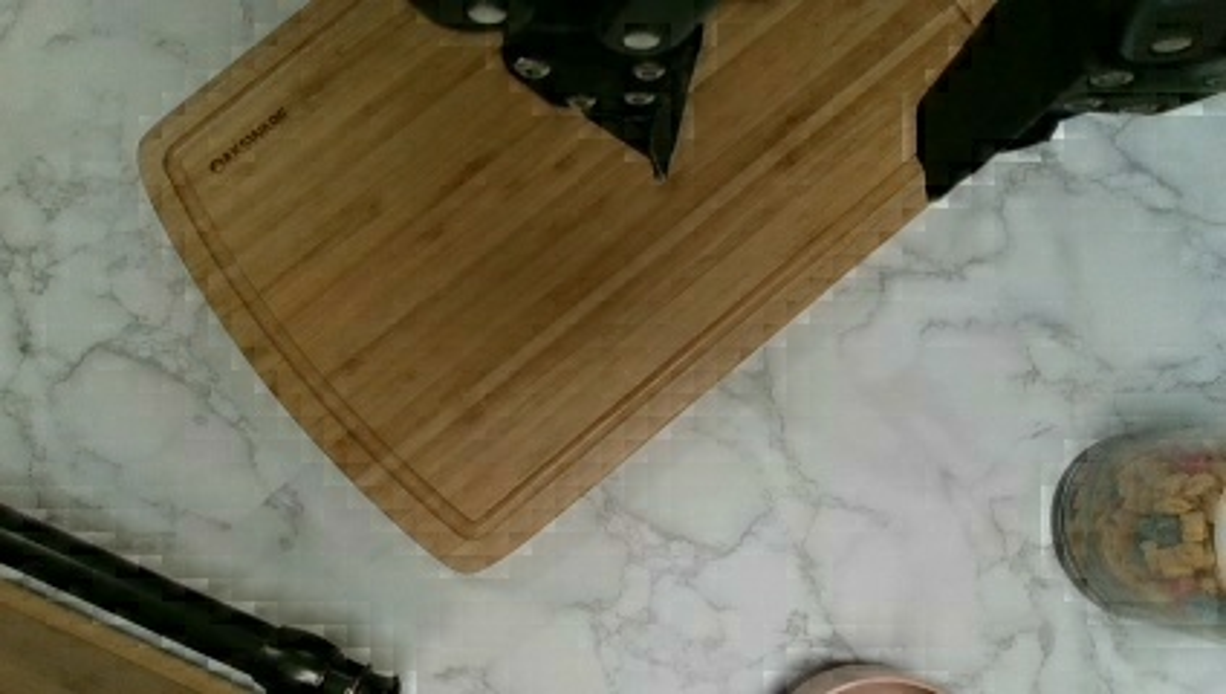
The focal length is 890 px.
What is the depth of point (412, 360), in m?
0.459
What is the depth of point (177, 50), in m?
0.504
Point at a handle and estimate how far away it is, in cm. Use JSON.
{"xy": [174, 623], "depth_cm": 37.1}
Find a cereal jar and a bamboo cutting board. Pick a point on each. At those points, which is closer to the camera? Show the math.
Cereal jar: at (1149, 527), depth ≈ 39.1 cm
Bamboo cutting board: at (507, 305), depth ≈ 46.4 cm
Depths: 39.1 < 46.4
Answer: cereal jar
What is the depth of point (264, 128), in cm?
48.2
